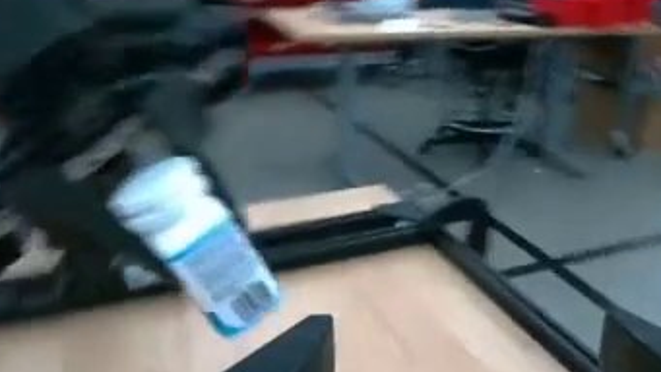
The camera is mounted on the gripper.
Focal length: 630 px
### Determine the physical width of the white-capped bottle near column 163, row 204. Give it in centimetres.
Best guess: 3.6 cm.

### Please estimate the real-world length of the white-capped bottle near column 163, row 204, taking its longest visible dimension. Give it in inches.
It measures roughly 3.4 in.

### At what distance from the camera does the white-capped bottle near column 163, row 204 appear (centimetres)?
Close to 27.1 cm.

